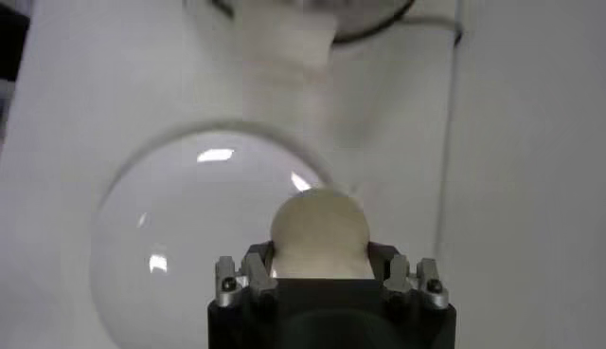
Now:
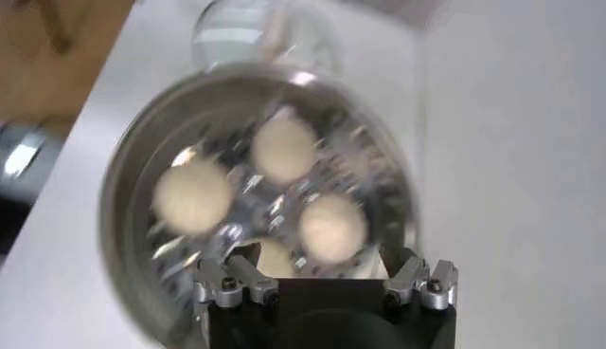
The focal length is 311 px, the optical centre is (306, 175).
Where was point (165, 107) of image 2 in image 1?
out of view
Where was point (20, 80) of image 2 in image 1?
out of view
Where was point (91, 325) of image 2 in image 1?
[133, 78]
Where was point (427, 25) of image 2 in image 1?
out of view
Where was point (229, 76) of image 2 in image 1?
out of view
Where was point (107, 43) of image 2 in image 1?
out of view
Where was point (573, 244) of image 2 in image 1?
out of view
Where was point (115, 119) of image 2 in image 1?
out of view
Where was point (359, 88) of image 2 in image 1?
out of view
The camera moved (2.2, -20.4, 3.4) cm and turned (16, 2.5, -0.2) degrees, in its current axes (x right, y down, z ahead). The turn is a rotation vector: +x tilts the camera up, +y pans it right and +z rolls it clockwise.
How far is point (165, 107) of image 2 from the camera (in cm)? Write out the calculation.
Same point in image 1: out of view, so can't triangulate
Depth ≈ 28.9 cm
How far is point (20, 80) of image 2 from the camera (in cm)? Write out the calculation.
Same point in image 1: out of view, so can't triangulate
Depth ≈ 113.0 cm
